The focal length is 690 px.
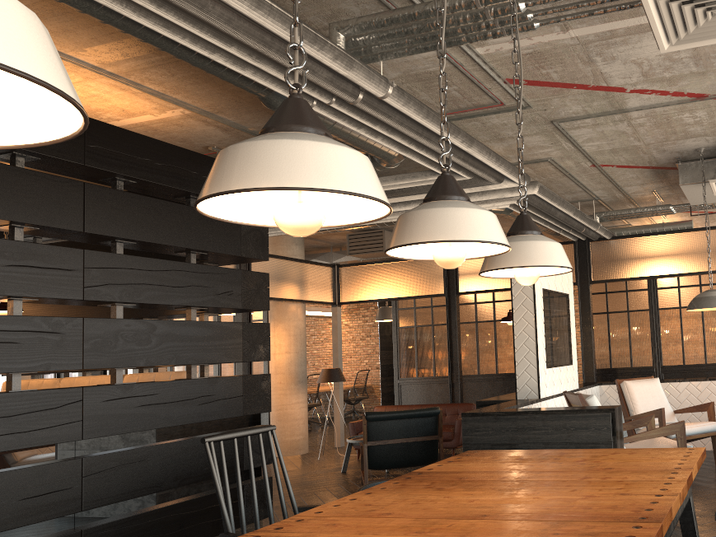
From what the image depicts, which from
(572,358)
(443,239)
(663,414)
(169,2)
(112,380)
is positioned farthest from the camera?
(572,358)

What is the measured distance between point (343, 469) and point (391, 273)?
3.29m

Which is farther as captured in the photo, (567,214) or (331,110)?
(567,214)

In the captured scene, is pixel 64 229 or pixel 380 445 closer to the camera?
pixel 64 229

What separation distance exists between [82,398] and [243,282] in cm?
143

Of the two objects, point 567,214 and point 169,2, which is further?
point 567,214

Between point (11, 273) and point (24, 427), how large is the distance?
30.9 inches

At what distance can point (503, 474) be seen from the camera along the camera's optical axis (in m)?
2.57

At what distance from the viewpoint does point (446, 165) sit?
6.63 feet

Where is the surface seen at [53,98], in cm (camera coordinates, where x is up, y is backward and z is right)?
(21, -100, -36)

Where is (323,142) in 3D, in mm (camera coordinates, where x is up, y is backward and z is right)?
(228, -1322, -57)

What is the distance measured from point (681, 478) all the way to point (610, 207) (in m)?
6.84

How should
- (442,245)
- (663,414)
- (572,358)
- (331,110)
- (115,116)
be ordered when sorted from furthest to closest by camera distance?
1. (572,358)
2. (663,414)
3. (115,116)
4. (331,110)
5. (442,245)

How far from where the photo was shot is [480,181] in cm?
584

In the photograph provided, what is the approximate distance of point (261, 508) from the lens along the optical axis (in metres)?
5.39

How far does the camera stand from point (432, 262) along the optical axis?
10107mm

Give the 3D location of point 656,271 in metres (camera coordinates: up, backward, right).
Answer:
(-0.02, -8.29, 3.78)

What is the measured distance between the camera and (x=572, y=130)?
5578 millimetres

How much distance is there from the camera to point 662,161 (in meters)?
6.39

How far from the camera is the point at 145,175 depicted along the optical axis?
16.0 ft

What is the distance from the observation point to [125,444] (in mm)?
4611

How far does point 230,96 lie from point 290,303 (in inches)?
215

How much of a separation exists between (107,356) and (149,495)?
0.92m
